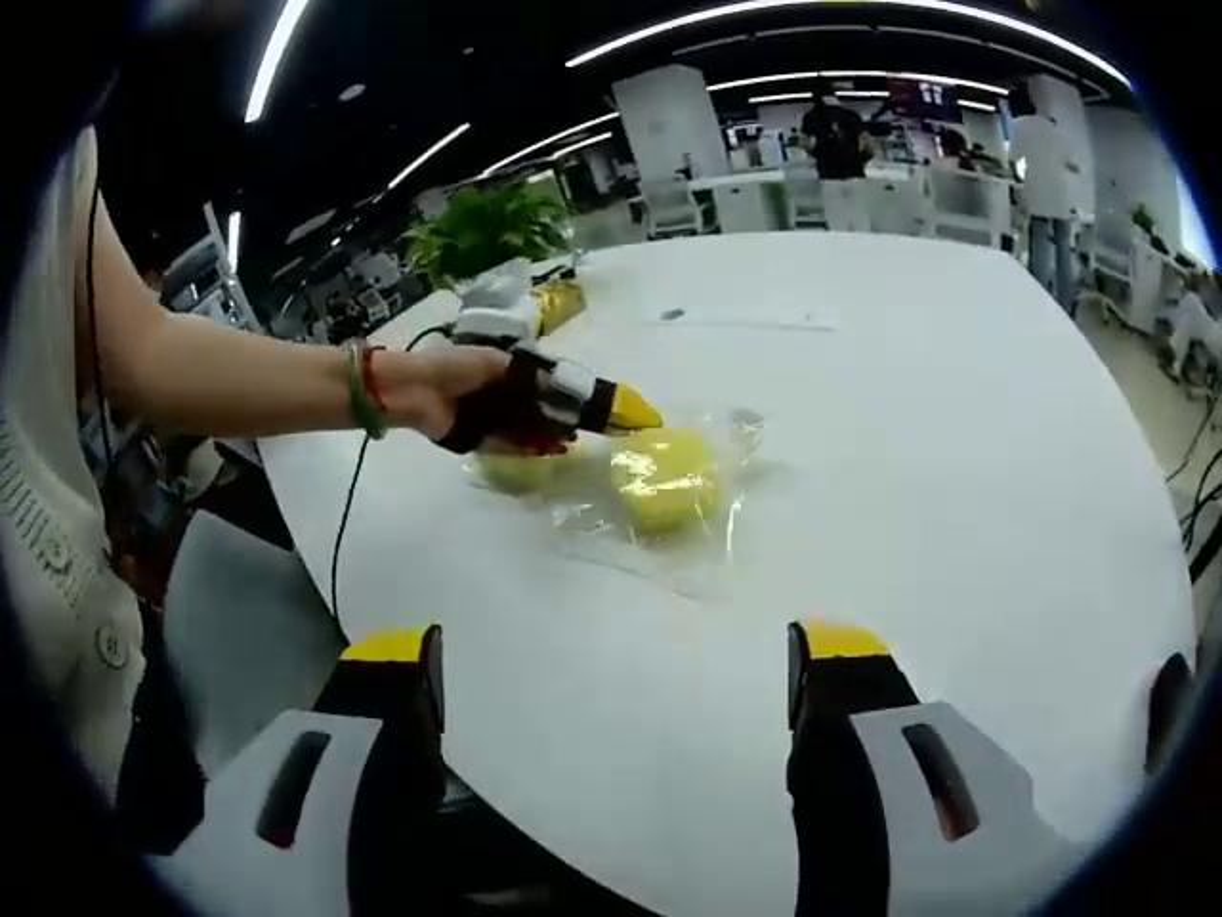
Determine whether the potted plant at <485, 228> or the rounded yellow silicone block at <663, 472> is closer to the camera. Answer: Closer: the rounded yellow silicone block
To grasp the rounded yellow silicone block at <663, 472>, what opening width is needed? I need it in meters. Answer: I'd estimate 0.069 m.
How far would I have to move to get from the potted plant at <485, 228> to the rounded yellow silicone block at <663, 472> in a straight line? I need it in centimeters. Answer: Somewhere around 70.8 cm.
